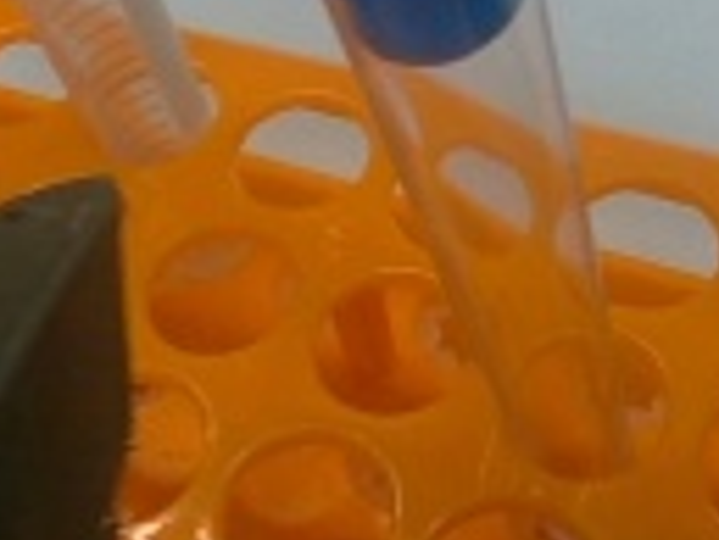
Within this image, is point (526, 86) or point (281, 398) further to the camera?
point (281, 398)

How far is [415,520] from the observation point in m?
0.12

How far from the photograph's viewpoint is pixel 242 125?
0.16m

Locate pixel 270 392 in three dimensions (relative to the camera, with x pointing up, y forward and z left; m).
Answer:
(-0.014, 0.136, 0.010)

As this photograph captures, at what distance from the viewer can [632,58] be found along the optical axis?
0.23 metres

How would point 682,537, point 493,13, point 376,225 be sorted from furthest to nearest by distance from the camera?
point 376,225 > point 682,537 > point 493,13

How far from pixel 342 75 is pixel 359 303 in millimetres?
37

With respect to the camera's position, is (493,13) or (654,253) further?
(654,253)

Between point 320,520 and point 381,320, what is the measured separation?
0.03m

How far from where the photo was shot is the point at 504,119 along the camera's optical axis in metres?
0.09

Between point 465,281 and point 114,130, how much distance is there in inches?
2.71

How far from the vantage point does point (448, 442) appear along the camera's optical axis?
0.13 metres

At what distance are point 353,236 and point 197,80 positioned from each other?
0.104 feet

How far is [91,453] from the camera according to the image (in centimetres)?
8.7

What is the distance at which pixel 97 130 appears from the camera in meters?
0.16

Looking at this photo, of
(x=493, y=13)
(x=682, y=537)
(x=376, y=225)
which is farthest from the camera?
(x=376, y=225)

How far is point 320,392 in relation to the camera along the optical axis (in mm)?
135

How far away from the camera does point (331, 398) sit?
13.5 centimetres

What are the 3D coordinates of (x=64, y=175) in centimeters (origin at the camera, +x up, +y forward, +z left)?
(1.2, 16.0, 3.9)

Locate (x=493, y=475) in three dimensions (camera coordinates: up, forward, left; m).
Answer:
(-0.022, 0.127, -0.014)

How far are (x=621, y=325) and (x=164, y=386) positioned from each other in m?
0.05

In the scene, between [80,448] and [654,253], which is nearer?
[80,448]
